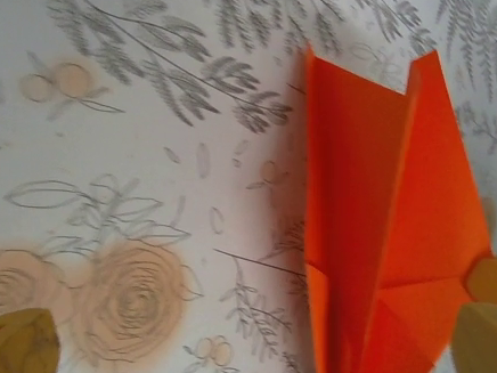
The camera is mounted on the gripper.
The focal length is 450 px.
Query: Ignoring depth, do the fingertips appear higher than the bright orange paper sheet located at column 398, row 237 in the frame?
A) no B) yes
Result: A
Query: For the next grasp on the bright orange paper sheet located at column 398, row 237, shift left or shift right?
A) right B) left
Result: A
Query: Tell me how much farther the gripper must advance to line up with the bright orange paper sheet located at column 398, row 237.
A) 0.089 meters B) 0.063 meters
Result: A
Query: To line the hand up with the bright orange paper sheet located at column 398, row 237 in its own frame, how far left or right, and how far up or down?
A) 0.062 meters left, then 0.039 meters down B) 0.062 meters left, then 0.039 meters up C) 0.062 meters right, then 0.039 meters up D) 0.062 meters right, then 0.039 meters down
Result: D
